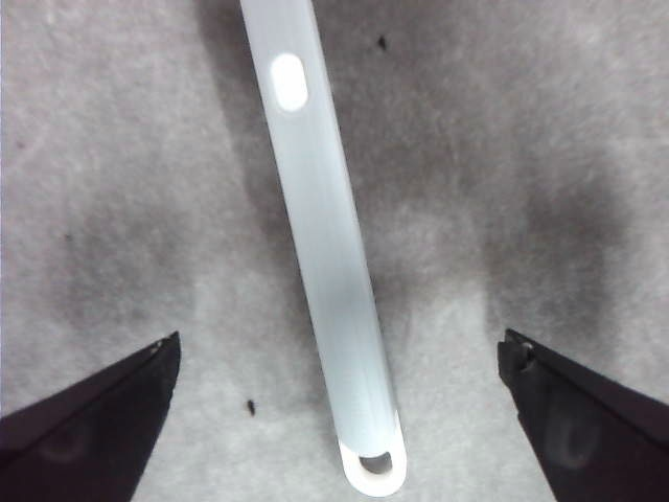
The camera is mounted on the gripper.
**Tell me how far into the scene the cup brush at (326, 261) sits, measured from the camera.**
5 in

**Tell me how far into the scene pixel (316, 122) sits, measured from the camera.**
5 in

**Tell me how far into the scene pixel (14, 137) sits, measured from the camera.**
6 in

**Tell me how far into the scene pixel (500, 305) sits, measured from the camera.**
6 in

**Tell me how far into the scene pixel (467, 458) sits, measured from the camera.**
6 in

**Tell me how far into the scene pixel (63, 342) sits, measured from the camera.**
6 in

